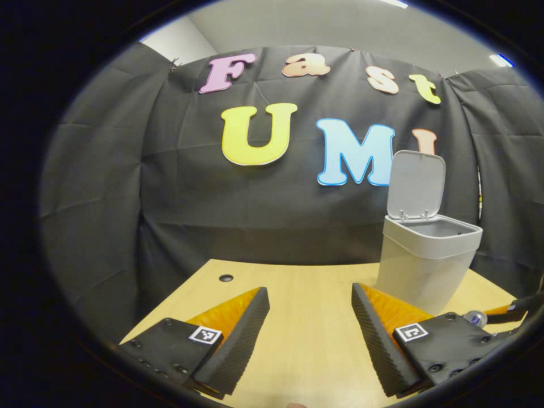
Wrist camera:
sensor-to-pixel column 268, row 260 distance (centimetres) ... 80
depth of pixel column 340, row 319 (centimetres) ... 38
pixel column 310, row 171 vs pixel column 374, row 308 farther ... pixel column 310, row 171
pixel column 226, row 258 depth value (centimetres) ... 84
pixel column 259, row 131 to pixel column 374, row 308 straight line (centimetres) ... 80
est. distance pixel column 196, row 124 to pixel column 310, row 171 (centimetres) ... 63
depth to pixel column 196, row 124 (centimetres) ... 78
